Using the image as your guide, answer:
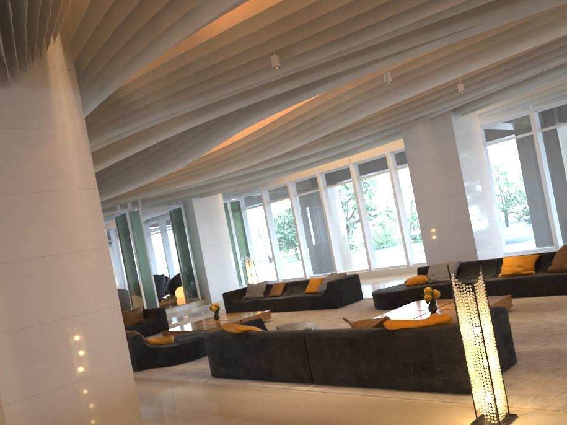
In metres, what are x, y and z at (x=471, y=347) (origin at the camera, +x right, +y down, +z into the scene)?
(1.40, 1.01, 4.00)

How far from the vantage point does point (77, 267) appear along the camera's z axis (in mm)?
5570

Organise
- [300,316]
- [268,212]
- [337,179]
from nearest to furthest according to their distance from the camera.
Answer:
[300,316] < [337,179] < [268,212]

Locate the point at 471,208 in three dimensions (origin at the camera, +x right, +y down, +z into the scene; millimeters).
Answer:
(3989, -87, 11474)

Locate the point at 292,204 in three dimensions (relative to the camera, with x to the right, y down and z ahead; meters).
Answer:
(0.30, -0.26, 18.50)

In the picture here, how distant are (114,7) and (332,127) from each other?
6.19 metres

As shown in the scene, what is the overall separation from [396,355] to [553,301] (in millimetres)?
3895

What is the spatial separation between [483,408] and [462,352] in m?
0.70

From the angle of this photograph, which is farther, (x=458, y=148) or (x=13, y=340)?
(x=458, y=148)

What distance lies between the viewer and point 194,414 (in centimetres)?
567

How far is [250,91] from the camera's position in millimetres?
7490

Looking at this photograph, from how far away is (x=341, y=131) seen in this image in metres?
12.2

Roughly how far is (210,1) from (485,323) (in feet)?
10.9

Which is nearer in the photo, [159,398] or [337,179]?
[159,398]

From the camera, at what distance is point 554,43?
26.9 ft

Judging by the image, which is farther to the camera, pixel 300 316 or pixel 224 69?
pixel 300 316

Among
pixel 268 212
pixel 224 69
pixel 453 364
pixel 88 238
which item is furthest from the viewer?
pixel 268 212

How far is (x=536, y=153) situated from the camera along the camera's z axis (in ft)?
42.2

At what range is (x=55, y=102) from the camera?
18.8 feet

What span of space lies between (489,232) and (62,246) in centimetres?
922

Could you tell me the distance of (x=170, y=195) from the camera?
17327 millimetres

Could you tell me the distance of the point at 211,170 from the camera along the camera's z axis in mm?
13970

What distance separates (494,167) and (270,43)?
9253 millimetres
